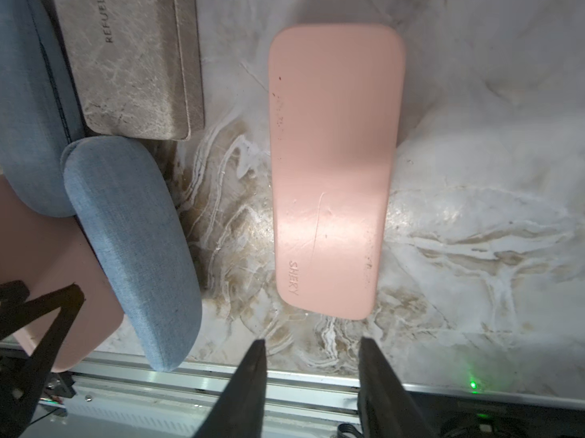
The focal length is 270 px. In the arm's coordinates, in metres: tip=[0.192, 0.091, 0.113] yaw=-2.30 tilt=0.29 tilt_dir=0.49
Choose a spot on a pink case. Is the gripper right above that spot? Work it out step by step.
Pink case: pixel (337, 66)
Spot straight below the gripper: (349, 247)
Error right in the picture ≈ -0.010 m
Error up in the picture ≈ 0.091 m
Picture right, in the arm's axes = (cos(yaw), sin(yaw)) = (cos(-2.30), sin(-2.30)) = (-0.666, -0.746)
Picture up, in the arm's axes = (-sin(yaw), cos(yaw)) = (0.746, -0.666)
Move = error right · picture right + error up · picture up = -0.010 · (-0.666, -0.746) + 0.091 · (0.746, -0.666) = (0.075, -0.053) m
Goal = tip + move = (0.192, 0.091) + (0.075, -0.053) = (0.267, 0.038) m
Distance to move = √(0.075² + (-0.053)²) = 0.092 m
Lined up (within 0.02 m)? 0.092 ≥ 0.02, so no
